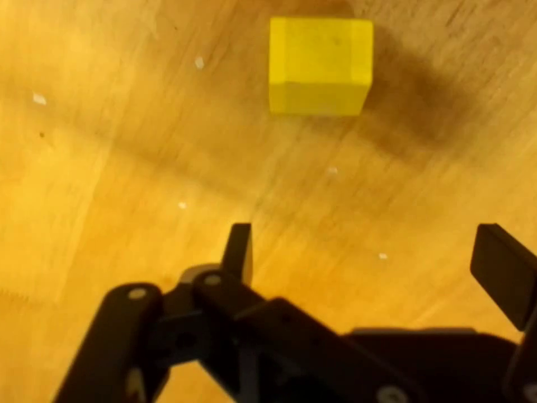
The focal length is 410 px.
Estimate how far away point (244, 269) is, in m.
0.127
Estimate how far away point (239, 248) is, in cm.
13.3
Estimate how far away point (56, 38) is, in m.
0.185
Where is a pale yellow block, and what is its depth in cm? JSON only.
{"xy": [320, 46], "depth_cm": 15.8}
